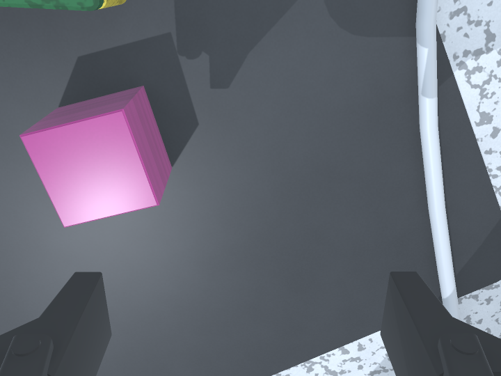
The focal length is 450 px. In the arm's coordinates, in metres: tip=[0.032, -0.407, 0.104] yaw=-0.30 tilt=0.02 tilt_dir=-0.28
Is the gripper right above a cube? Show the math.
Cube: at (100, 157)
Going straight down, the gripper lands at: (242, 173)
Offset right in the image ≈ -0.044 m
Offset up in the image ≈ 0.020 m
Image right, in the arm's axes = (cos(yaw), sin(yaw)) = (cos(-0.30), sin(-0.30)) = (0.955, -0.296)
Image up, in the arm's axes = (-sin(yaw), cos(yaw)) = (0.296, 0.955)
Move = offset right * image right + offset up * image up = -0.044 * (0.955, -0.296) + 0.020 * (0.296, 0.955) = (-0.036, 0.032) m
Goal = tip + move = (0.032, -0.407) + (-0.036, 0.032) = (-0.004, -0.375) m
Length of the move = sqrt((-0.036)^2 + 0.032^2) = 0.048 m
Lined up (within 0.02 m)? 0.048 >= 0.02, so no
